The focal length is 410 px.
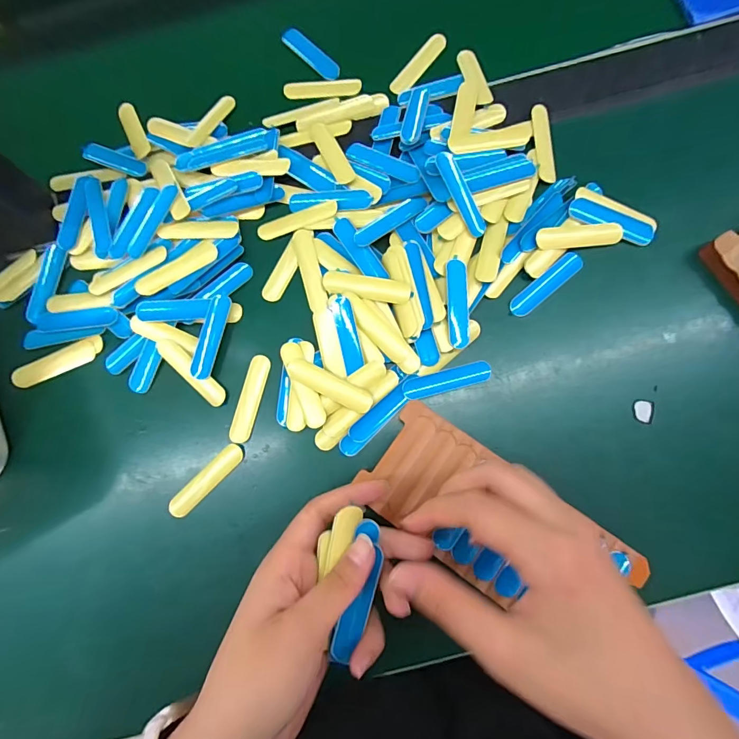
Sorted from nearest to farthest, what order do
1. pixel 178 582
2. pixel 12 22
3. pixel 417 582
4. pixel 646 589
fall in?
pixel 417 582 → pixel 646 589 → pixel 178 582 → pixel 12 22

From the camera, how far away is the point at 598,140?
307mm

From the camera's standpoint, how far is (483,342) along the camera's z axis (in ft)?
0.95

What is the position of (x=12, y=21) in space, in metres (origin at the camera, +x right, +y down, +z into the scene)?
(-0.508, -0.496, 0.585)

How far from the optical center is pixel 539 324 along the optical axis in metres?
0.29

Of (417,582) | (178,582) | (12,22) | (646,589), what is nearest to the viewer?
(417,582)

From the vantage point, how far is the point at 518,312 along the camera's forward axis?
292mm

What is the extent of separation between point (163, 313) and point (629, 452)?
33.9 cm

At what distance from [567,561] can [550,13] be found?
0.64m

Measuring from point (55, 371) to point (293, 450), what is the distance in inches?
7.47

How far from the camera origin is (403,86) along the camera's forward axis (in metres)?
0.33

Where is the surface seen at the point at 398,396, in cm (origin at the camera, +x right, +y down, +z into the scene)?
(2.0, 1.9, 28.2)

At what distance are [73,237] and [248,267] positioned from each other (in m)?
0.14

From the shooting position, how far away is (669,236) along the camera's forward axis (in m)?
0.30

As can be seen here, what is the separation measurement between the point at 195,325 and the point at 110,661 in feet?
0.76

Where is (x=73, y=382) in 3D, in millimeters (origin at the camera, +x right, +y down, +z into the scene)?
(-243, 11, 337)

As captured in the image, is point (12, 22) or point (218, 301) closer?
point (218, 301)

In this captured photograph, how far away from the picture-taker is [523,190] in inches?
11.78

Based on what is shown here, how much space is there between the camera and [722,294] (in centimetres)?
28.2

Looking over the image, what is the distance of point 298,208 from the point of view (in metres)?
0.31

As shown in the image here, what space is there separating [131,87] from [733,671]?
147.8cm

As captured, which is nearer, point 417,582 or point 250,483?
point 417,582
